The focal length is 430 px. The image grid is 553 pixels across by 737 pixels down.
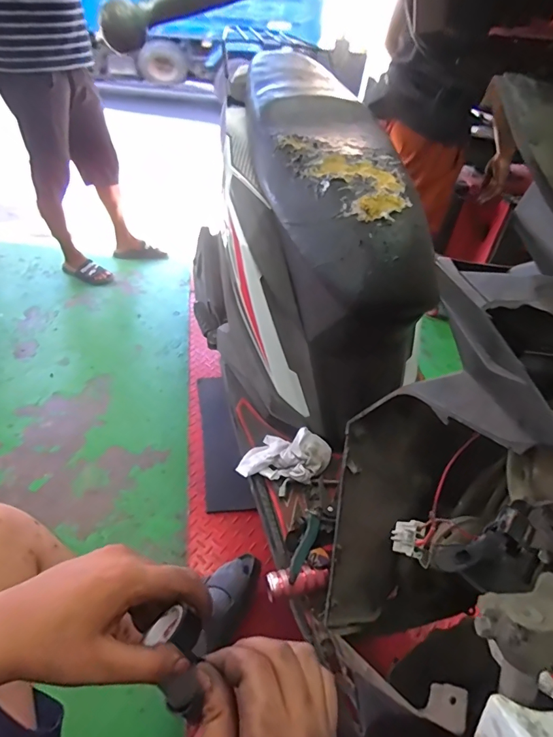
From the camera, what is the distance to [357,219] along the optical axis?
0.594 meters

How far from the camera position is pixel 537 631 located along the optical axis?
316 mm

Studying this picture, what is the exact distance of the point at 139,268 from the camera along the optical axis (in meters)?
2.367

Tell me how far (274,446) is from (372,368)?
215 millimetres

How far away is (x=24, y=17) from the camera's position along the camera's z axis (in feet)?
5.087

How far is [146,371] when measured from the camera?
1.657 metres

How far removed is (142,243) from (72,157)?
566 millimetres

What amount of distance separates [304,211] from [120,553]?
0.526 meters

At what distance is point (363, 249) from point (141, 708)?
0.919 m

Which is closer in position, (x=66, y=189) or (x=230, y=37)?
(x=230, y=37)

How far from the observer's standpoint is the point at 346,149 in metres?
0.705

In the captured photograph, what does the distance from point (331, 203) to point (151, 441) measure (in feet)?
3.270

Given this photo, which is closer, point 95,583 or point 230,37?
point 95,583

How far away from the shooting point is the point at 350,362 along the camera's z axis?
0.709 m

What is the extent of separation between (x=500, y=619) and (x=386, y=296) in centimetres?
40.9

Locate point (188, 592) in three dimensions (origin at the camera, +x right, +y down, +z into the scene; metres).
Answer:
(-0.065, 0.164, 0.318)

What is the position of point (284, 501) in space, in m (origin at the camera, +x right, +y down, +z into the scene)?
(0.012, 0.220, 0.715)

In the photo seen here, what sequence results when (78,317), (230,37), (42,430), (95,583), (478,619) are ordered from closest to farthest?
(95,583) < (478,619) < (230,37) < (42,430) < (78,317)

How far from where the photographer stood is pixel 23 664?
0.272m

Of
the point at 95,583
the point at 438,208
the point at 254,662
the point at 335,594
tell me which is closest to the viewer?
the point at 254,662

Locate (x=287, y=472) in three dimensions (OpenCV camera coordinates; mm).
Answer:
(19, 173, 721)

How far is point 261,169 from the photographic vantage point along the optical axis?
0.748m

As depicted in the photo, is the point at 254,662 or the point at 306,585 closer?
the point at 254,662
